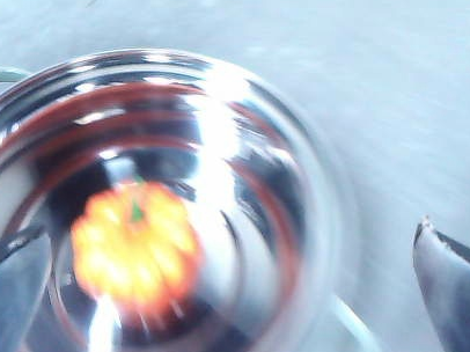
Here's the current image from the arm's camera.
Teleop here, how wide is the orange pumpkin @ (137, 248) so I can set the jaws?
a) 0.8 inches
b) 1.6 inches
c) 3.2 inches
c
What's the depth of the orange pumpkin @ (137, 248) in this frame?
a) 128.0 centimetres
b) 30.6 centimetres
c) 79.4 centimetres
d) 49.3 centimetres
b
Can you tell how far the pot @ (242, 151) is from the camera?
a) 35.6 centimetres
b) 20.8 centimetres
a
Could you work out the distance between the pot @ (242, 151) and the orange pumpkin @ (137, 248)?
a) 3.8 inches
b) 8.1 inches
a
